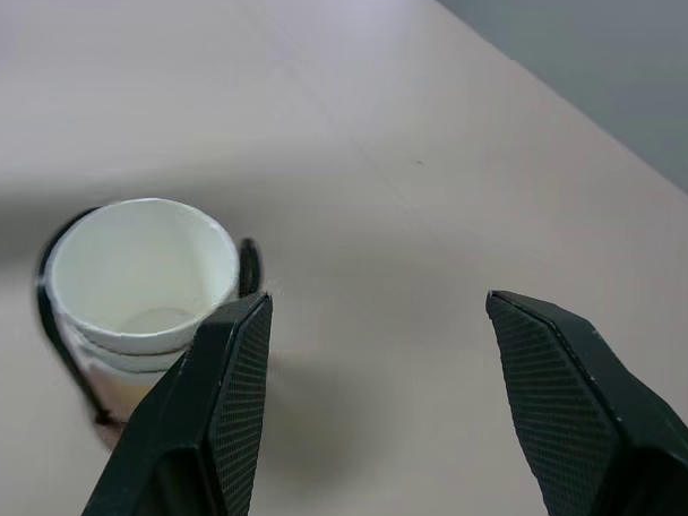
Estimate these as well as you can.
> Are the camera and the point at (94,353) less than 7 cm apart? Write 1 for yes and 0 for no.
0
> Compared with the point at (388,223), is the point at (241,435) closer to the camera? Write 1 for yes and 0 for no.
1
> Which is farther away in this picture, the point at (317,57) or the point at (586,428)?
The point at (317,57).
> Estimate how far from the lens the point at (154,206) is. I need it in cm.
Roughly 21.4 cm.
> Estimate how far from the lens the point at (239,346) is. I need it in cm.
Roughly 7.3 cm.
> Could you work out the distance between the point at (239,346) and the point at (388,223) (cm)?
Roughly 36.6 cm.
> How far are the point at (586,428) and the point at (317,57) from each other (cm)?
Roughly 61.6 cm.
